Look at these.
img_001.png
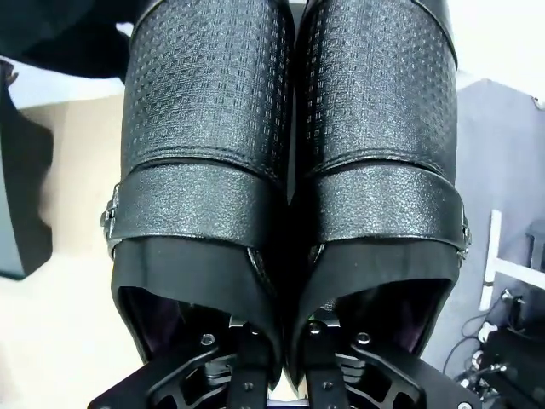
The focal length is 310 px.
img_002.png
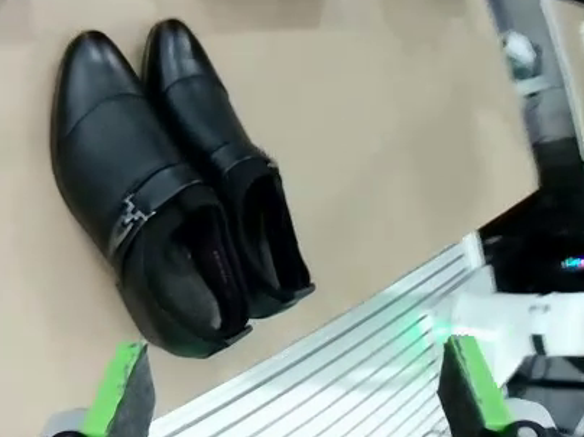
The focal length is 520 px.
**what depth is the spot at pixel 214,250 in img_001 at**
Roughly 3.5 inches.

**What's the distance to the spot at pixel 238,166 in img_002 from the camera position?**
Depth: 15.4 inches.

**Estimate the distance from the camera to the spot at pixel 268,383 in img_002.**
Its depth is about 26.2 inches.

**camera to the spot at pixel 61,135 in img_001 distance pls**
It's 12.7 inches away.

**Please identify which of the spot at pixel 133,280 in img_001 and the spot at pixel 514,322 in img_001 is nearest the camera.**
It's the spot at pixel 133,280 in img_001.

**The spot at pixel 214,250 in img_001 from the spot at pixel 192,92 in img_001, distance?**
Estimated: 2.1 inches.

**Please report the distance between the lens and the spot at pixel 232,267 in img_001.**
About 3.5 inches from the camera.

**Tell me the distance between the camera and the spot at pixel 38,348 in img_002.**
I'd estimate 14.2 inches.

